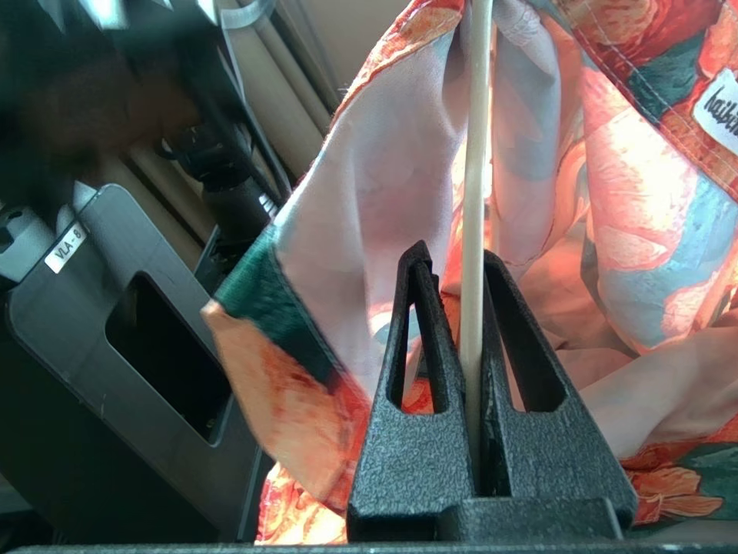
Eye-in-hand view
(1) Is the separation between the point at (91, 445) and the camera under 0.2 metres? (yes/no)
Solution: No
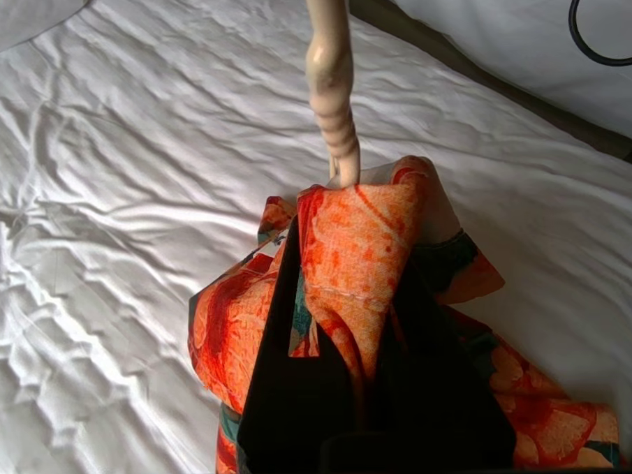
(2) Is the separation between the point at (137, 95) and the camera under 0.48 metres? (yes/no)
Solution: No
